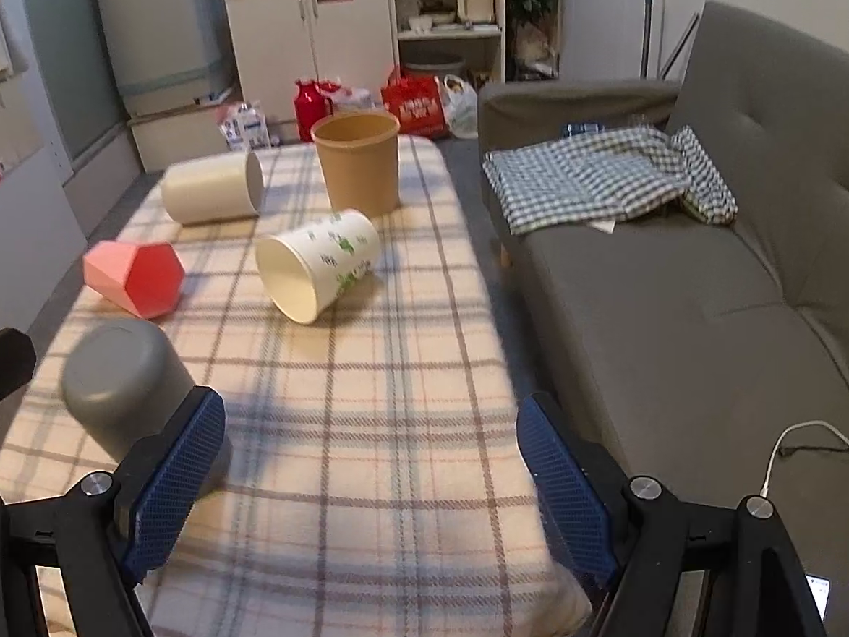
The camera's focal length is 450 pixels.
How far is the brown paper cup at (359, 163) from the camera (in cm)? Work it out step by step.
Real size ~ 7.4 cm
Opposite edges: (320, 163), (398, 163)
Size in pixels = 398 - 320 = 78 px
Distance from the camera = focal length * real size / size in pixels = 450 * 7.4 / 78 = 42.7 cm
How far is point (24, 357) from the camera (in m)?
0.108
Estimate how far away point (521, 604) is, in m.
0.168
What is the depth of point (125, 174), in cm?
181.4
